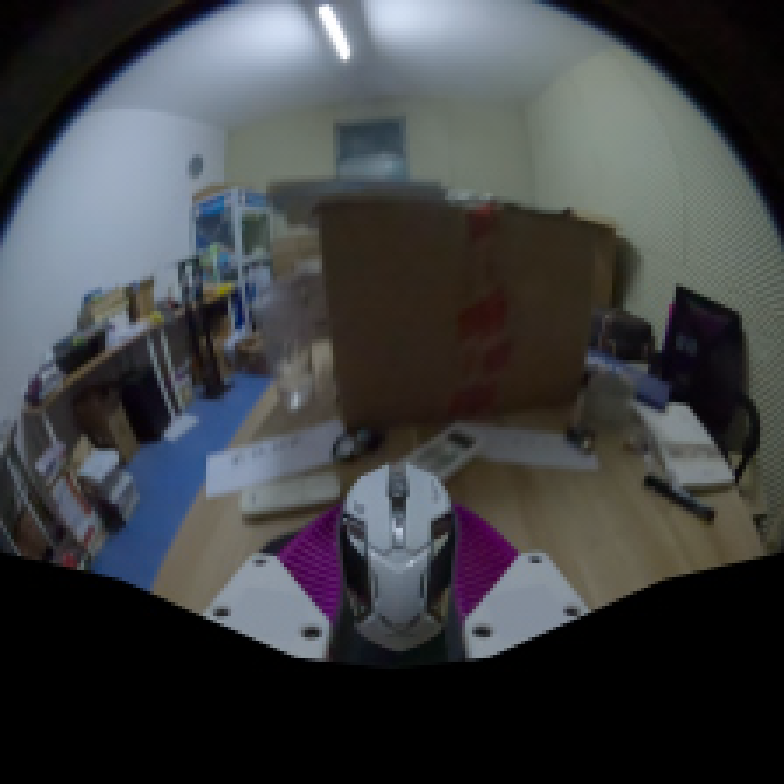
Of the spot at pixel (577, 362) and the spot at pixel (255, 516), the spot at pixel (255, 516) is lower.
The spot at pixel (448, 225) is 278 millimetres above the table.
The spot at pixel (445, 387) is 58 millimetres above the table.
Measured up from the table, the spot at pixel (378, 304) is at 181 millimetres.
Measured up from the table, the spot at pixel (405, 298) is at 186 millimetres.
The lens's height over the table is 256 millimetres.
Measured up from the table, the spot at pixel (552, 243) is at 265 millimetres.
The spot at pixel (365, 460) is 0 millimetres above the table.
